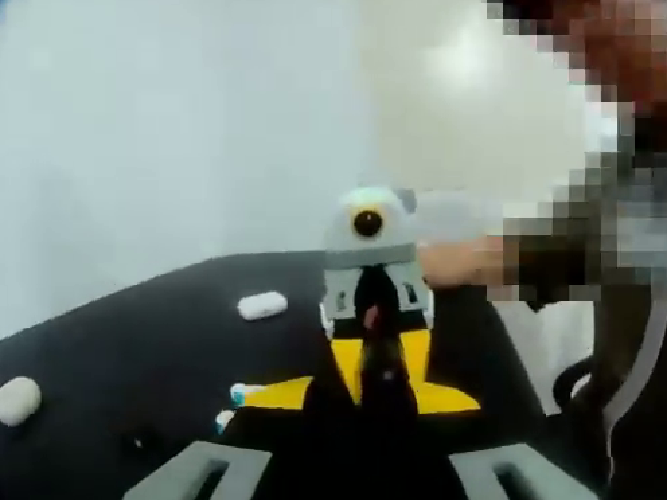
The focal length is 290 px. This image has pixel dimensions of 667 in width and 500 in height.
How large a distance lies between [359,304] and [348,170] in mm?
592

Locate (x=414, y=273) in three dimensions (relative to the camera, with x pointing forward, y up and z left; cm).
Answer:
(23.1, -2.0, -6.8)

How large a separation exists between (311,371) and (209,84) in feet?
2.944

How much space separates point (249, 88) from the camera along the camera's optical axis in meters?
0.760

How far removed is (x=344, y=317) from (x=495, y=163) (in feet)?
2.193

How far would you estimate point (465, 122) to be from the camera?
2.117 ft

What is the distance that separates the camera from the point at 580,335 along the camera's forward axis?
600 mm

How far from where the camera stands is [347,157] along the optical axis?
74.8 cm

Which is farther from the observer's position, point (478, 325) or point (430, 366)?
point (478, 325)

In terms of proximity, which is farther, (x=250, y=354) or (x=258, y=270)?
(x=258, y=270)

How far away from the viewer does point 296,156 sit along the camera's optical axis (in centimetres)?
78.0

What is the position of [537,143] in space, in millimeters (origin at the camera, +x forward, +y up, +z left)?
(594, 300, -553)

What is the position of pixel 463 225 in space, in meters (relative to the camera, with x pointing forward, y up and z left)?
(0.696, 0.067, -0.342)

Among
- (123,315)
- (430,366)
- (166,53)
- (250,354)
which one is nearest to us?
(430,366)

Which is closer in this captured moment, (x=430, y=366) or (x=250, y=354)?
(x=430, y=366)

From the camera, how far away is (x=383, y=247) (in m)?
0.239

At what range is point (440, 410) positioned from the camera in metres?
0.076

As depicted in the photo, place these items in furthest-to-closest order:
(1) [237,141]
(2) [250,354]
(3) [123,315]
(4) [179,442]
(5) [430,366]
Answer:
1. (1) [237,141]
2. (3) [123,315]
3. (2) [250,354]
4. (5) [430,366]
5. (4) [179,442]

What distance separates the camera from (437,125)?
0.668m

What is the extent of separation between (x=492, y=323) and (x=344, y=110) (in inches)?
26.66

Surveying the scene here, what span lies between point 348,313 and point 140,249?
60.2 centimetres

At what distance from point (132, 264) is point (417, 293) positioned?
2.087ft

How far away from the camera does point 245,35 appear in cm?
71.7
